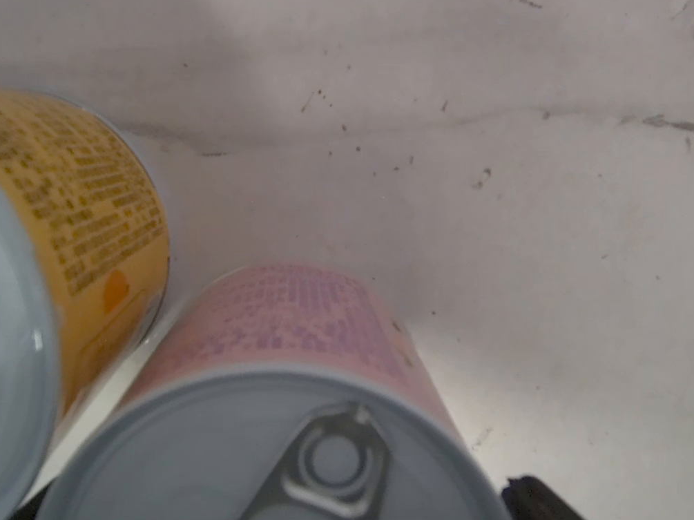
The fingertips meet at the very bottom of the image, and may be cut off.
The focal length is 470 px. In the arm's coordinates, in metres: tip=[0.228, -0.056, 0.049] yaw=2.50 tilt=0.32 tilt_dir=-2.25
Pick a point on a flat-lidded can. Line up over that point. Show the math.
Flat-lidded can: at (277, 514)
Where the gripper would land: (301, 502)
Gap right in the picture ≈ -0.003 m
Gap up in the picture ≈ 0.016 m (measured parallel to the ground, though from here the point appears below the landing spot)
Picture right, in the arm's axes = (cos(yaw), sin(yaw)) = (cos(2.50), sin(2.50)) = (-0.801, 0.598)
Picture up, in the arm's axes = (-sin(yaw), cos(yaw)) = (-0.598, -0.801)
Move = gap right · picture right + gap up · picture up = -0.003 · (-0.801, 0.598) + 0.016 · (-0.598, -0.801) = (-0.007, -0.015) m
Goal = tip + move = (0.228, -0.056) + (-0.007, -0.015) = (0.221, -0.071) m
Distance to move = √((-0.007)² + (-0.015)²) = 0.017 m
Already lined up (within 0.02 m)? 0.017 < 0.02, so yes
